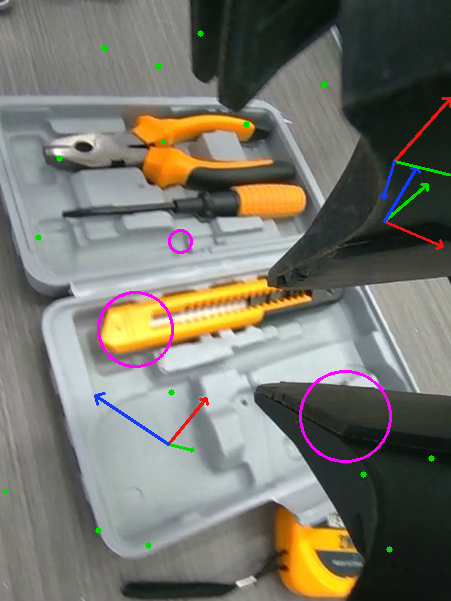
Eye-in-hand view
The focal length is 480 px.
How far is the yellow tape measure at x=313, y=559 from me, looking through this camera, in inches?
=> 8.7 in.
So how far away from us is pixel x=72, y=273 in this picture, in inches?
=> 9.5 in.
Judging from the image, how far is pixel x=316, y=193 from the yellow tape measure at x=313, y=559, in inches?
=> 9.0 in.
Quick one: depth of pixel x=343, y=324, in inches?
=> 12.1 in.
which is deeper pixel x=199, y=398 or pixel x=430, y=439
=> Pixel x=199, y=398.
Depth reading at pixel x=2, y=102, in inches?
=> 10.5 in.
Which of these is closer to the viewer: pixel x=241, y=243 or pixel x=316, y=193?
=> Pixel x=241, y=243.
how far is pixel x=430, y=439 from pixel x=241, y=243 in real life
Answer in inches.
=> 9.2 in.
